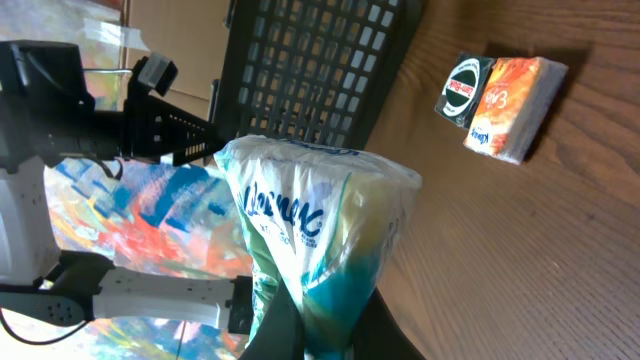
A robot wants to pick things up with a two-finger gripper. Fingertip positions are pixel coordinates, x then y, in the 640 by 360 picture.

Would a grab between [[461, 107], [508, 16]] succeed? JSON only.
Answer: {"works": false, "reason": "finger_hits_object"}

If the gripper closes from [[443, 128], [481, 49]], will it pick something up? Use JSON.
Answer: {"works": false, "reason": "off_balance"}

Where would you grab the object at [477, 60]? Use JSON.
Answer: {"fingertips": [[480, 159], [542, 56]]}

